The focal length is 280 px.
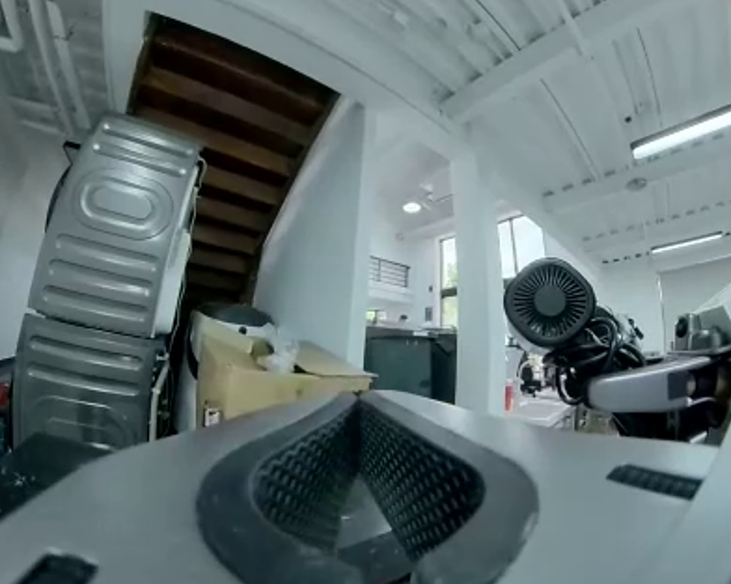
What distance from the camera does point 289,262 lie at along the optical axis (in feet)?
6.942

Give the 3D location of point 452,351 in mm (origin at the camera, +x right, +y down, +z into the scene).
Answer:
(633, 442, 2025)

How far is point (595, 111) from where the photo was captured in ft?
5.282

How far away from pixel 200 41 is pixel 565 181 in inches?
140.21

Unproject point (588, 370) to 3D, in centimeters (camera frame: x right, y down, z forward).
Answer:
(18.3, 6.8, 19.9)

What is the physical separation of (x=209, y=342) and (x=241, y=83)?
1.547 meters

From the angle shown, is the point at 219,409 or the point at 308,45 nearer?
the point at 219,409

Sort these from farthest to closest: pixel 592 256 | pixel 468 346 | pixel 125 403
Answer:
pixel 592 256 → pixel 468 346 → pixel 125 403

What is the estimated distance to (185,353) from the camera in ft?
5.282

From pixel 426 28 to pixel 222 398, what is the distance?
2.063 m

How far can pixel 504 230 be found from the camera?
4.756 meters

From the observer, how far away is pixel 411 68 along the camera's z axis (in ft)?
4.941

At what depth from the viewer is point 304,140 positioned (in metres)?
1.797

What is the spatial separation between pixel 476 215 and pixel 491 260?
335mm

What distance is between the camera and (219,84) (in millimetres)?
1366

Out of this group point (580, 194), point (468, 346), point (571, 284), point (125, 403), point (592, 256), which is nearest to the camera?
point (571, 284)

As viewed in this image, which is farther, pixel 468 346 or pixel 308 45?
pixel 468 346

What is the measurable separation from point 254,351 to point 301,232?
1.032 m

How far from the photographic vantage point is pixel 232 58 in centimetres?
123.8

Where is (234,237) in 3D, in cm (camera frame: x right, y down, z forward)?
(-116.9, -46.8, 231.2)

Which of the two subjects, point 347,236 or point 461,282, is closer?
point 347,236

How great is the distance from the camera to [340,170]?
1.687 m

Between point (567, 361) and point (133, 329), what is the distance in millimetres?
1176
